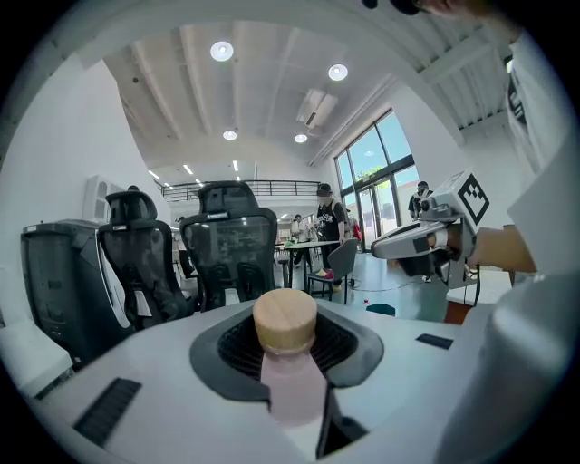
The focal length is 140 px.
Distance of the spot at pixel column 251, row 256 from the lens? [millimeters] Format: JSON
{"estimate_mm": 663}
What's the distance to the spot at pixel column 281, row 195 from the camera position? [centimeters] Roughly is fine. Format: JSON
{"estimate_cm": 579}
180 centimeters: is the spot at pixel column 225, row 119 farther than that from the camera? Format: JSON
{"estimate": true}
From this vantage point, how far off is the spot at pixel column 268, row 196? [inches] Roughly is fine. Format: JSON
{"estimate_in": 221}
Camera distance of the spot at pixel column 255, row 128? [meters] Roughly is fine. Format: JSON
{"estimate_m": 4.65}
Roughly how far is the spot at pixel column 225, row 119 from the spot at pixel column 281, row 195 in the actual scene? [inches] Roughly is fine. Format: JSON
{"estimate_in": 152}
